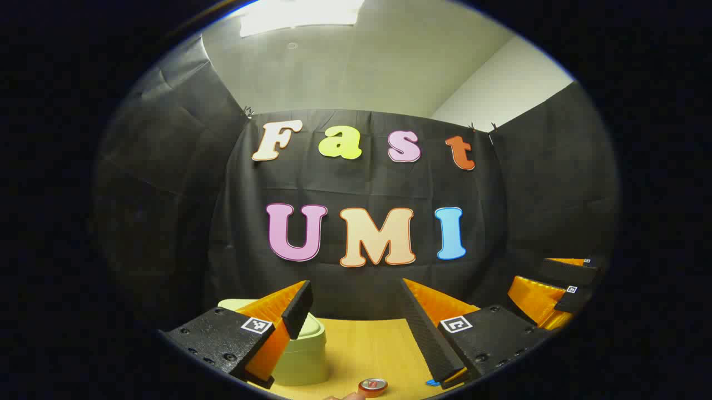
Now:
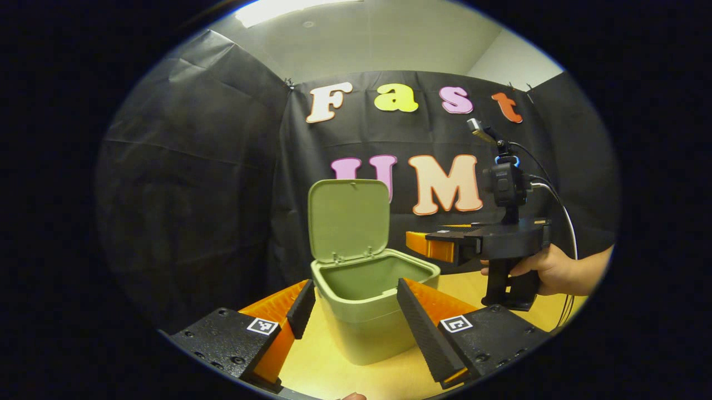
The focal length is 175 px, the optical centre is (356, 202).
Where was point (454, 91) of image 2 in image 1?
[404, 137]
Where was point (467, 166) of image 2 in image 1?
[402, 220]
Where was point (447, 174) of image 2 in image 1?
[379, 228]
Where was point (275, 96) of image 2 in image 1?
[228, 127]
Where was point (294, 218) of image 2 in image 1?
[228, 255]
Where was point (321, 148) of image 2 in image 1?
[260, 189]
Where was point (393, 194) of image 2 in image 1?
[320, 246]
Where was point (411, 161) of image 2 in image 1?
[343, 213]
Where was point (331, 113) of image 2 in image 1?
[276, 153]
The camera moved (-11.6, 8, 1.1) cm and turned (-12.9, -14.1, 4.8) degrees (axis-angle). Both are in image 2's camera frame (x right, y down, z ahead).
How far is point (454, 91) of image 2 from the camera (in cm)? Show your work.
Match in image 1: (404, 137)
Lens distortion: too large to triangulate
Estimated depth ≈ 65.9 cm
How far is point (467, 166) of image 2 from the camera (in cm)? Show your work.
Match in image 1: (402, 220)
Lens distortion: too large to triangulate
Estimated depth ≈ 63.8 cm
